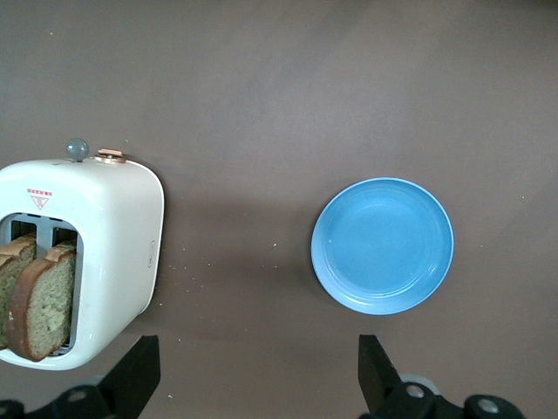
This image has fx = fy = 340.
EE-frame vertical error the toaster at (101, 201): 2 inches up
closer object to fingertips the bread slice at (39, 309) vs the blue plate at (382, 237): the bread slice
the toaster at (101, 201) lateral displacement: 7 inches to the left
axial distance tip to the toaster at (101, 201): 7 inches
